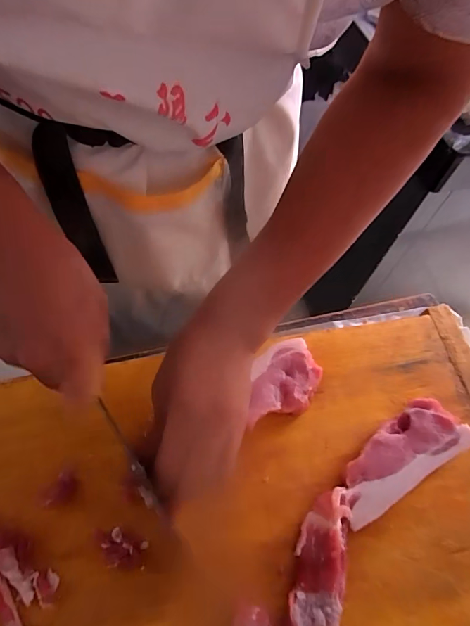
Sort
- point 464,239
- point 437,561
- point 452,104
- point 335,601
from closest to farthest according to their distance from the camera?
1. point 452,104
2. point 335,601
3. point 437,561
4. point 464,239

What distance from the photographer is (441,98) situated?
28.4cm

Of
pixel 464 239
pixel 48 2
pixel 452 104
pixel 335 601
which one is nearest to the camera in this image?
pixel 48 2

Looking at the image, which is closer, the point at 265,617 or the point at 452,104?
the point at 452,104

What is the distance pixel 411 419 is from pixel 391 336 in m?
0.098

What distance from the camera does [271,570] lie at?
1.110 feet

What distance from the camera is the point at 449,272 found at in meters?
1.683

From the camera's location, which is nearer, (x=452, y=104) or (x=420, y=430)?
(x=452, y=104)

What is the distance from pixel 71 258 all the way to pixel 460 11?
27.5 centimetres

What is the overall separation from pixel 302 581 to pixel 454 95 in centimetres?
37.9

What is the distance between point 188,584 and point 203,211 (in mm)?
337

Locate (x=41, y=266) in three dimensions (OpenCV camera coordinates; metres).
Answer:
(-0.130, -0.031, 0.270)

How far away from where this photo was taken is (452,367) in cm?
44.4

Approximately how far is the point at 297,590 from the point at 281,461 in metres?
0.099

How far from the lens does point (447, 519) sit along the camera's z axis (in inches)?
14.50

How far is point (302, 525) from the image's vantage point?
35.4 centimetres

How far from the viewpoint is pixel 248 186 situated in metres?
0.440

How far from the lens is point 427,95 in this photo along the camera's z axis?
0.938ft

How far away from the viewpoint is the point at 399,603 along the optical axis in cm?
33.6

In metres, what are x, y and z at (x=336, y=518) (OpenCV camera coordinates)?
(0.084, 0.170, 0.338)

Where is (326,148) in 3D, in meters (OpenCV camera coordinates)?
(0.075, -0.135, 0.333)

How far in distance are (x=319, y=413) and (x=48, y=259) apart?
0.286 meters

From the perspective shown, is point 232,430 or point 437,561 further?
point 437,561
